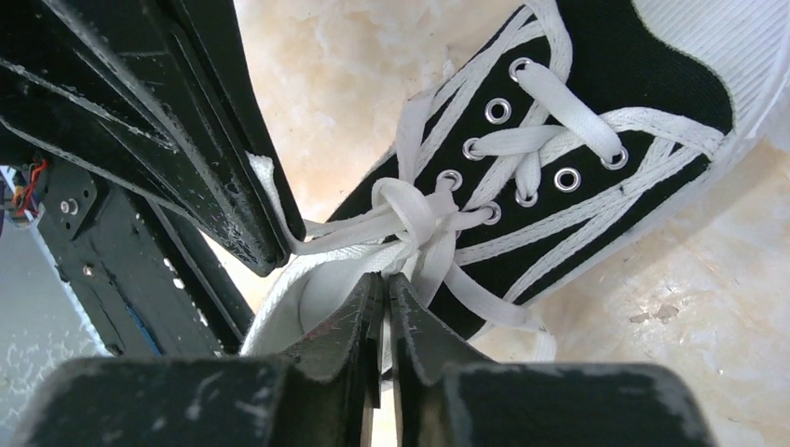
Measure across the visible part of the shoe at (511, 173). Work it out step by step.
Physical span ≈ 8.7 cm
Edge pixels: (425, 91), (601, 259)
Span in pixels = √((601 - 425)² + (259 - 91)²) = 243 px
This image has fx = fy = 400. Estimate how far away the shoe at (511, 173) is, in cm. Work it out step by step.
Distance from the camera = focal length · physical span / span in pixels = 400 · 8.7 / 243 = 14.3 cm
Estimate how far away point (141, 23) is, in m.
0.071
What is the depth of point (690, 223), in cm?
16.1
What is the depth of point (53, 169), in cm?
33.3
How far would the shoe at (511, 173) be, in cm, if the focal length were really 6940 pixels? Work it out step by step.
Distance from the camera = focal length · physical span / span in pixels = 6940 · 8.7 / 243 = 248.5 cm
